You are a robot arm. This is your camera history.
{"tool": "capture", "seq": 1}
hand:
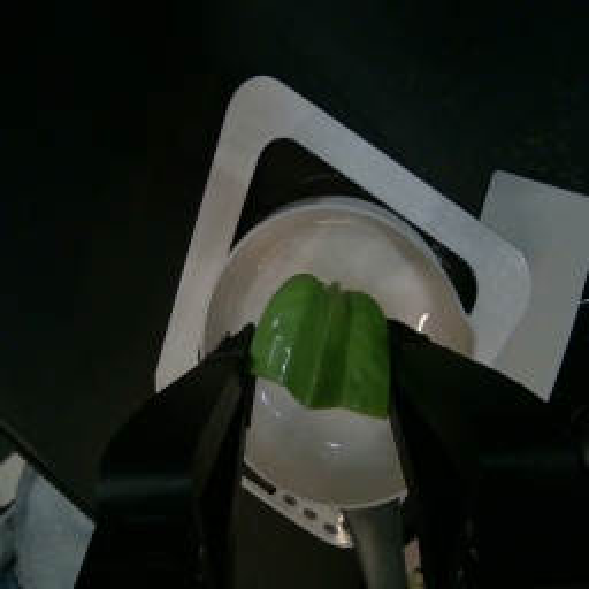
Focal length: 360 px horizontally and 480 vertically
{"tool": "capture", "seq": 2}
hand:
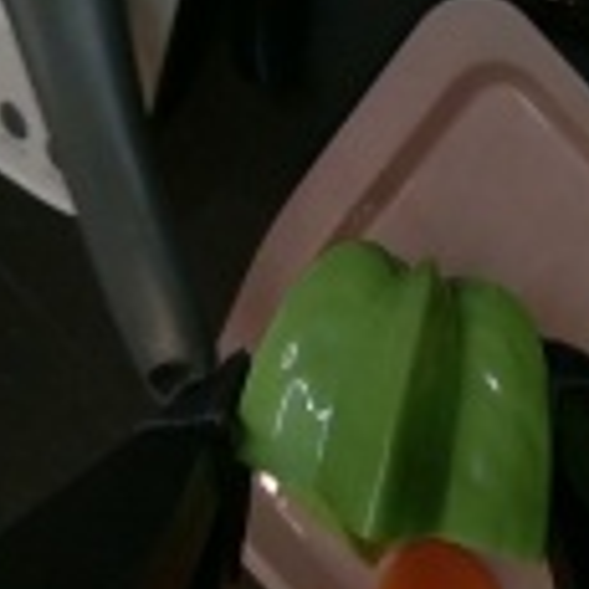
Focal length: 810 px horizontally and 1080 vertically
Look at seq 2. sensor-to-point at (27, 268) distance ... 10.4 in
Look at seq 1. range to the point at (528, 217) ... 6.6 in
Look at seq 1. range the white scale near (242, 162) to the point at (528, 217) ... 5.5 in
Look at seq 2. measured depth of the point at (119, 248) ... 6.2 in
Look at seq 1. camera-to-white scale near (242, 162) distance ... 7.3 in
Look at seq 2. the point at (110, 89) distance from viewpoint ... 6.2 in
